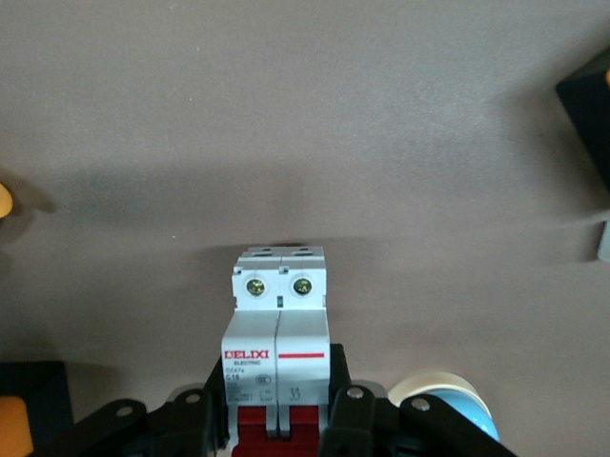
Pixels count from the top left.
need distance the point at (4, 151) to the point at (14, 310)
Answer in mm.
84 mm
Tell me the distance between the camera and the point at (143, 35). Answer in mm.
170 mm
How far do you reckon the point at (411, 118) is from the point at (143, 35) in mm?
133 mm
What's the depth to the point at (144, 119) in mm?
178 mm
Distance of the point at (387, 188) from the lens in mm?
189 mm
